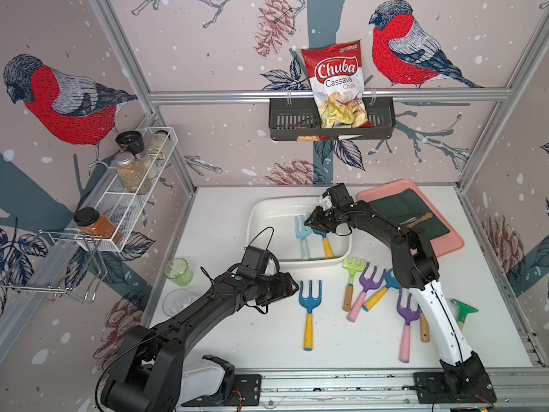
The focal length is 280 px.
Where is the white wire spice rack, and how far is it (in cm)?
(108, 224), 64.7 cm
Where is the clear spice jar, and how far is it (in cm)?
(158, 144), 86.6 cm
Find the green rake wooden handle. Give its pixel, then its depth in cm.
(353, 267), 97.7 cm
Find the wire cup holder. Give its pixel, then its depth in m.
(58, 264), 0.589 m
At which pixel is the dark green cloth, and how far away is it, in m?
(407, 202), 1.164 m
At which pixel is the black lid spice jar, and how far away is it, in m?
(132, 141), 0.745 m
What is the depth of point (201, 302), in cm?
54.1
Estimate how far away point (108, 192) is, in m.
0.732
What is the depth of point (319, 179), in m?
1.260
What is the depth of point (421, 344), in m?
0.823
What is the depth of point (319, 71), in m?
0.825
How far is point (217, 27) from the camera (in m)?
0.821
